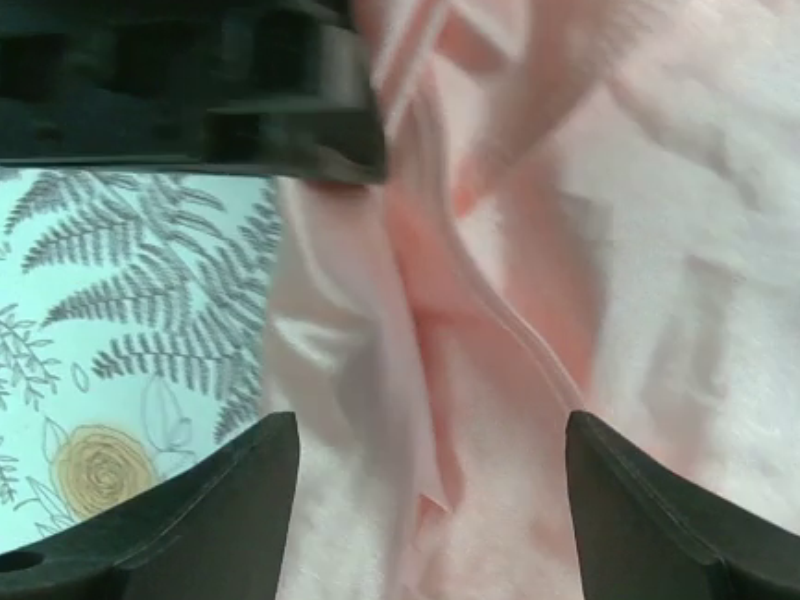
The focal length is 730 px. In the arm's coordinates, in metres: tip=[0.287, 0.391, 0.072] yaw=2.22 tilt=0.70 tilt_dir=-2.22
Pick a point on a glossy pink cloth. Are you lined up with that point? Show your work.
Glossy pink cloth: at (704, 200)
Spot straight below the gripper: (474, 370)
Error right in the picture: about 0.056 m
Error up in the picture: about 0.046 m
Picture right, in the arm's axes = (cos(yaw), sin(yaw)) = (cos(2.22), sin(2.22)) = (-0.605, 0.797)
Picture up, in the arm's axes = (-sin(yaw), cos(yaw)) = (-0.797, -0.605)
Move = error right * picture right + error up * picture up = 0.056 * (-0.605, 0.797) + 0.046 * (-0.797, -0.605) = (-0.071, 0.017) m
Target = tip + move = (0.287, 0.391) + (-0.071, 0.017) = (0.216, 0.408) m
Distance to move = sqrt((-0.071)^2 + 0.017^2) = 0.073 m
Lined up (within 0.02 m)? 0.073 >= 0.02, so no
